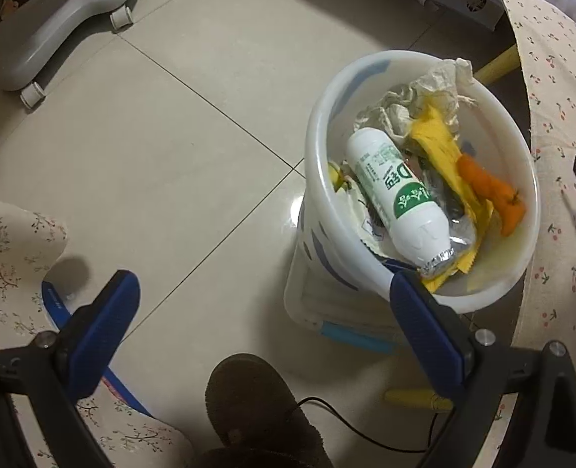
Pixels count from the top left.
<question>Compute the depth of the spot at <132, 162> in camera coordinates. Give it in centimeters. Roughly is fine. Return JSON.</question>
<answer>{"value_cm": 49}</answer>
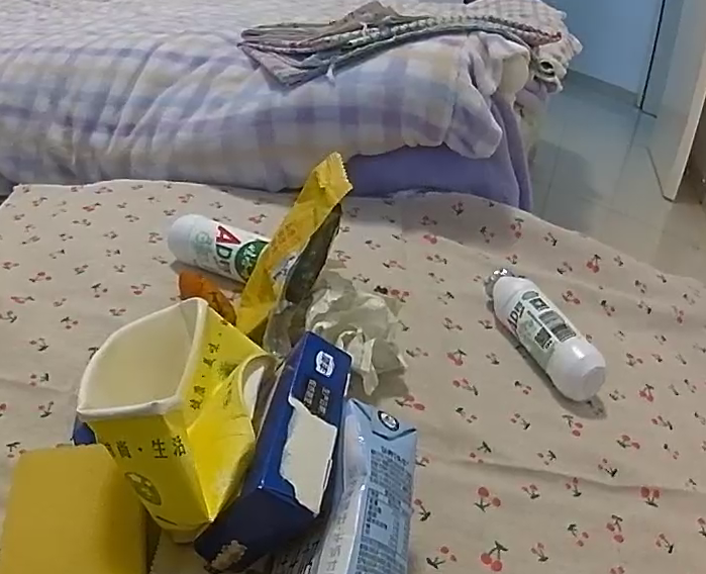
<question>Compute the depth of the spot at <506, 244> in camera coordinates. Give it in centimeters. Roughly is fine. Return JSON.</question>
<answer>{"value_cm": 55}</answer>
